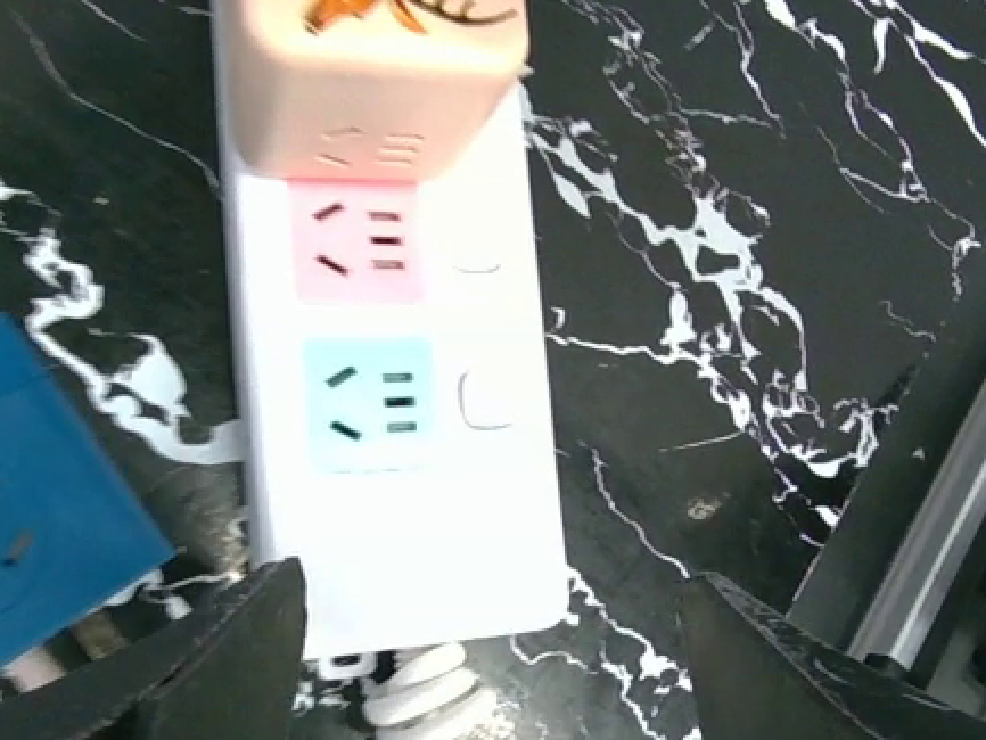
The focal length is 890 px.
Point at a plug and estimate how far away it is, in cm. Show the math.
Pixel: (376, 42)
Edges: (226, 54), (524, 54)
Size in the image = 524 - 226 = 298 px
True size ≈ 5.8 cm
Distance = focal length × true size / size in the image = 890 × 5.8 / 298 = 17.3 cm
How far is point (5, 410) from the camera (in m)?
0.167
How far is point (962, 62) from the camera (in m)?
0.348
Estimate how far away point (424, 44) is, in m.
0.170
